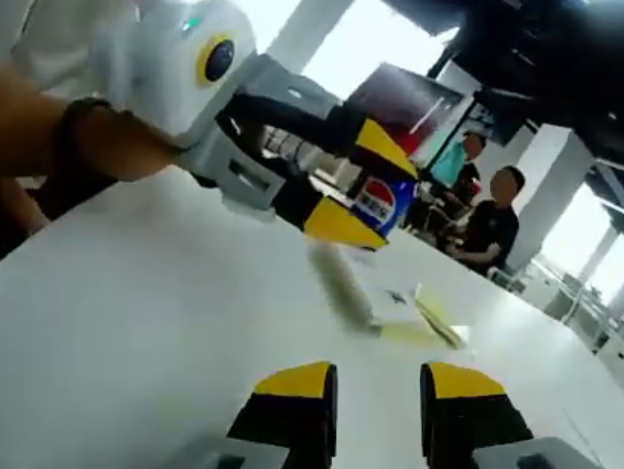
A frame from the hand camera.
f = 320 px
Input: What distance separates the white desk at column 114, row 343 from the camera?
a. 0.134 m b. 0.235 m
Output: a. 0.134 m
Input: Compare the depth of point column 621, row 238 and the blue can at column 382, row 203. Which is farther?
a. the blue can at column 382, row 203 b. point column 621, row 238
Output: b. point column 621, row 238
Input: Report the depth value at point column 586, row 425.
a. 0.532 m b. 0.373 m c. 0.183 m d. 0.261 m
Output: d. 0.261 m
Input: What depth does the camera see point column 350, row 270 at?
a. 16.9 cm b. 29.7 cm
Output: b. 29.7 cm
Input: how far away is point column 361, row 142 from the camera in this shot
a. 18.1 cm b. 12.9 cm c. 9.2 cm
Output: a. 18.1 cm
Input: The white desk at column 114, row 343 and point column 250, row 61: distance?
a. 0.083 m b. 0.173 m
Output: b. 0.173 m
